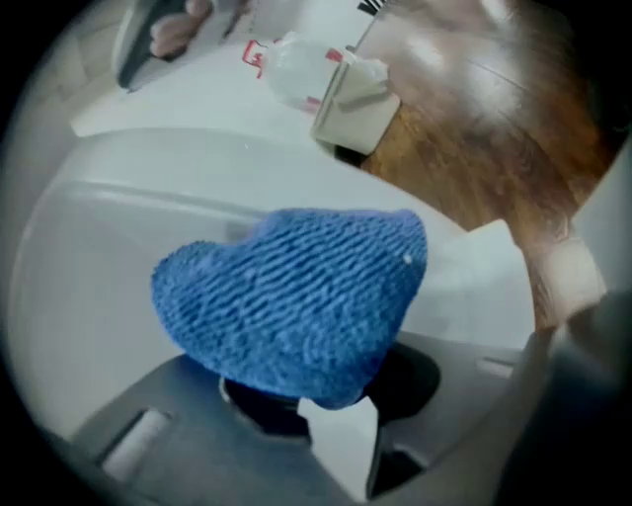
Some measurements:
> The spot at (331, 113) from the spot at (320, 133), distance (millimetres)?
71 mm
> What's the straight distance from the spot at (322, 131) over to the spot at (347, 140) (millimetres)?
76 mm
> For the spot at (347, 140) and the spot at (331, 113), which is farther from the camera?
The spot at (347, 140)
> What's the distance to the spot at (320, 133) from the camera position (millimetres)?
361 mm
